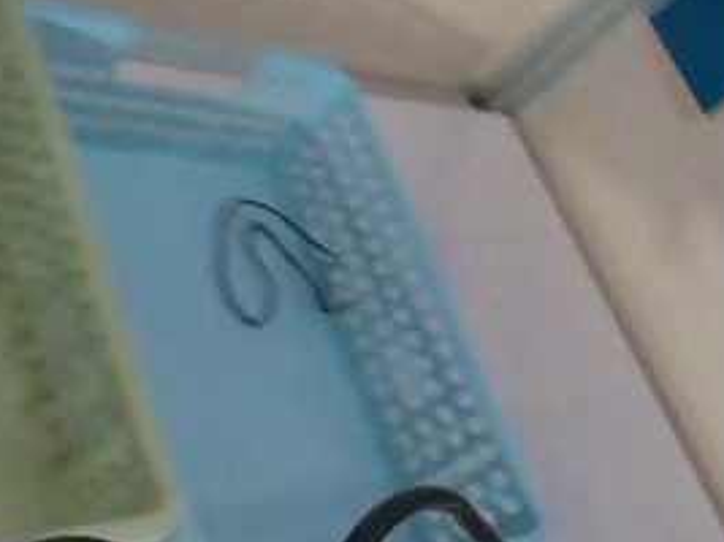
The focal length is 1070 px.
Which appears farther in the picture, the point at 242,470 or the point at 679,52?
the point at 679,52

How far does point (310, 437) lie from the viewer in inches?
22.03

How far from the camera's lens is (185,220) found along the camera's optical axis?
588mm

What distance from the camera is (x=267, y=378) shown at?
0.563 meters

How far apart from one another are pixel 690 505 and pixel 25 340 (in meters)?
0.519

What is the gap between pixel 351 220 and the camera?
0.609 metres

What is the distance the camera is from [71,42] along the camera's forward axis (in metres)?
0.506

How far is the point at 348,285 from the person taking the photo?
60.7cm

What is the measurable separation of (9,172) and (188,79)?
12.9 cm

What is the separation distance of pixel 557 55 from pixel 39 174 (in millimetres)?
556

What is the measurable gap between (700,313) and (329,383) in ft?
1.211

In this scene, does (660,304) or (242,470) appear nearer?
(242,470)

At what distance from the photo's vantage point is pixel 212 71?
57.0cm

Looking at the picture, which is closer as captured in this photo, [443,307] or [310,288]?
[443,307]

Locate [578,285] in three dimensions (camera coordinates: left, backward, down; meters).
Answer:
(-0.166, -0.843, 0.014)

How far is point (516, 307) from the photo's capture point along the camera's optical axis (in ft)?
2.519

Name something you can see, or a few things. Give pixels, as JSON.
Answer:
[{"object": "lone black wire", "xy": [272, 264]}]

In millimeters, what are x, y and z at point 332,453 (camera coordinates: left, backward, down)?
(16, -563, 98)
